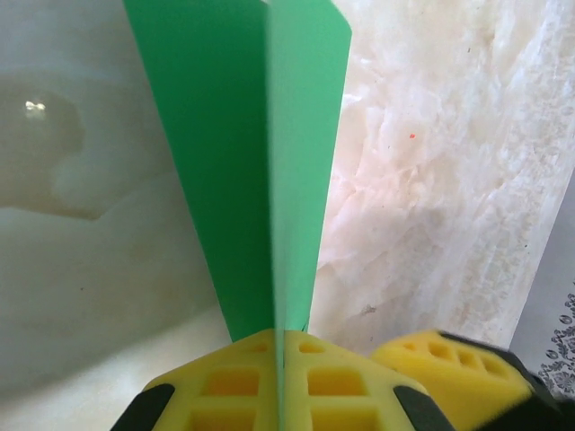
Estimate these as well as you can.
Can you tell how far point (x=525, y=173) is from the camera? 30.1 cm
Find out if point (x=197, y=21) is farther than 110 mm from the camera no
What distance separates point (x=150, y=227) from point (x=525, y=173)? 32.6 cm
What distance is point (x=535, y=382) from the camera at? 13.9 cm
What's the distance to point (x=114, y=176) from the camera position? 7.8 cm
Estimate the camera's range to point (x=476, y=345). 14.2 cm
